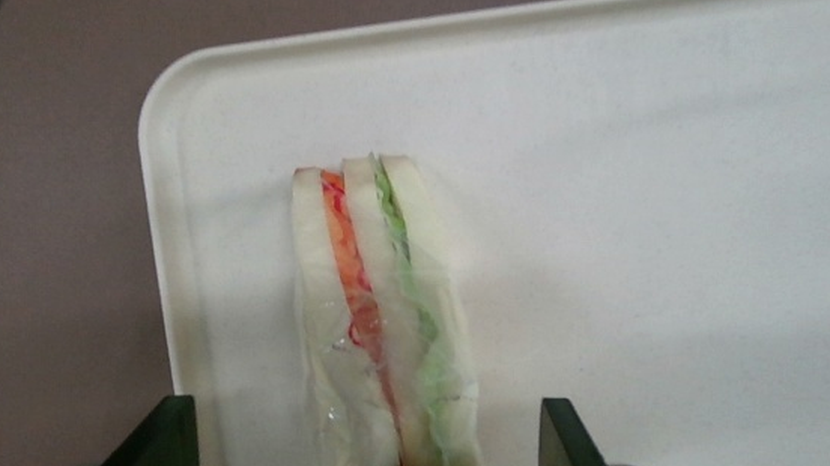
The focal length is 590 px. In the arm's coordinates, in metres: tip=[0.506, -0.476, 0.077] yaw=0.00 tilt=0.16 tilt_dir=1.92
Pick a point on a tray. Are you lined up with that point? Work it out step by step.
Tray: at (653, 152)
Going straight down, the gripper lands at: (379, 389)
Error right in the image ≈ 0.103 m
Error up in the image ≈ 0.077 m
Image right, in the arm's axes = (cos(yaw), sin(yaw)) = (cos(0.00), sin(0.00)) = (1.000, 0.000)
Image up, in the arm's axes = (-sin(yaw), cos(yaw)) = (0.000, 1.000)
Move = error right * image right + error up * image up = 0.103 * (1.000, 0.000) + 0.077 * (0.000, 1.000) = (0.103, 0.077) m
Goal = tip + move = (0.506, -0.476) + (0.103, 0.077) = (0.609, -0.399) m
Distance to move = sqrt(0.103^2 + 0.077^2) = 0.129 m
Lined up (within 0.02 m)? 0.129 >= 0.02, so no
